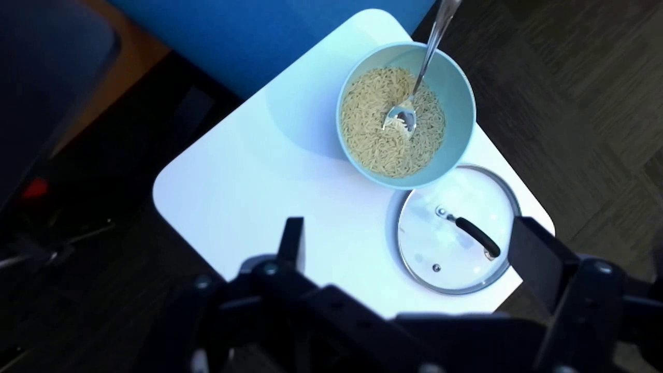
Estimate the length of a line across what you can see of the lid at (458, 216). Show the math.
Actual size ≈ 16.3 cm
Opposite edges: (442, 293), (470, 165)
Size in the image = √((470 - 442)² + (293 - 165)²) = 131 px
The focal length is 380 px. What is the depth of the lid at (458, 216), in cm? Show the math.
Depth = focal length · actual size / size in the image = 380 · 16.3 / 131 = 47.3 cm
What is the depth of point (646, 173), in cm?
125.9
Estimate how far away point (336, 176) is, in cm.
45.7
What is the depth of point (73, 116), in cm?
30.8
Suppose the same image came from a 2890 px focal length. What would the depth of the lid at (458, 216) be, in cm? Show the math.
Depth = focal length · actual size / size in the image = 2890 · 16.3 / 131 = 359.6 cm
